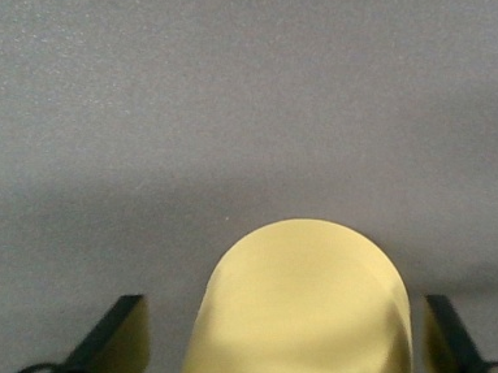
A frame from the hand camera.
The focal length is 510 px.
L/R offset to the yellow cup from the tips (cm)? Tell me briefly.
Roughly 0.8 cm to the right.

